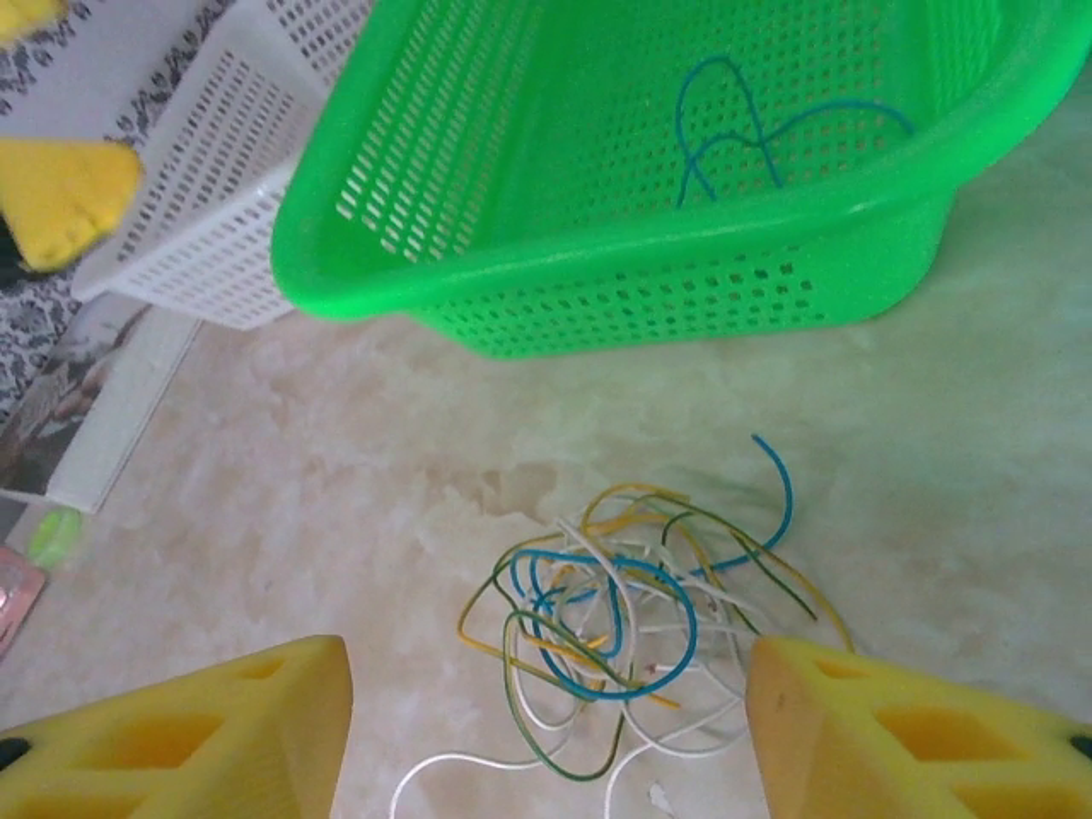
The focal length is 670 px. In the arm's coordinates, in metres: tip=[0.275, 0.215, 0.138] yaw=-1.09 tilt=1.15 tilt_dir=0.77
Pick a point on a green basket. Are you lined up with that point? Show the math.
Green basket: at (487, 186)
Spot straight below the gripper: (800, 772)
Error right in the picture ≈ -0.092 m
Error up in the picture ≈ 0.282 m
Picture right, in the arm's axes = (cos(yaw), sin(yaw)) = (cos(-1.09), sin(-1.09)) = (0.462, -0.887)
Picture up, in the arm's axes = (-sin(yaw), cos(yaw)) = (0.887, 0.462)
Move = error right * picture right + error up * picture up = -0.092 * (0.462, -0.887) + 0.282 * (0.887, 0.462) = (0.208, 0.212) m
Target = tip + move = (0.275, 0.215) + (0.208, 0.212) = (0.483, 0.427) m
Length of the move = sqrt(0.208^2 + 0.212^2) = 0.297 m
Lined up (within 0.02 m)? 0.297 >= 0.02, so no
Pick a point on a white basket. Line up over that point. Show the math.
White basket: at (188, 251)
Spot straight below the gripper: (800, 772)
Error right in the picture ≈ -0.268 m
Error up in the picture ≈ 0.283 m
Picture right, in the arm's axes = (cos(yaw), sin(yaw)) = (cos(-1.09), sin(-1.09)) = (0.462, -0.887)
Picture up, in the arm's axes = (-sin(yaw), cos(yaw)) = (0.887, 0.462)
Move = error right * picture right + error up * picture up = -0.268 * (0.462, -0.887) + 0.283 * (0.887, 0.462) = (0.127, 0.368) m
Target = tip + move = (0.275, 0.215) + (0.127, 0.368) = (0.402, 0.583) m
Length of the move = sqrt(0.127^2 + 0.368^2) = 0.389 m
Lined up already (within 0.02 m)? 0.389 >= 0.02, so no
